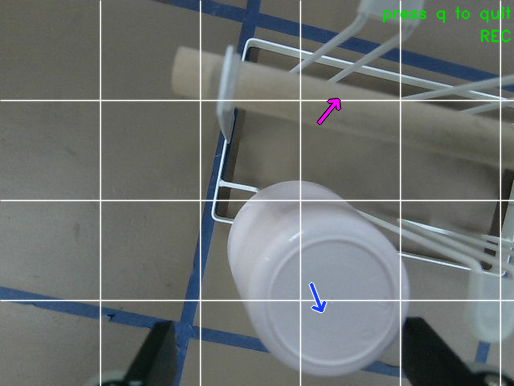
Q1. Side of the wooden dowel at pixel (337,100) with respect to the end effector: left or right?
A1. Right.

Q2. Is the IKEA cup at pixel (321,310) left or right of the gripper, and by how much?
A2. 1.0 cm to the right.

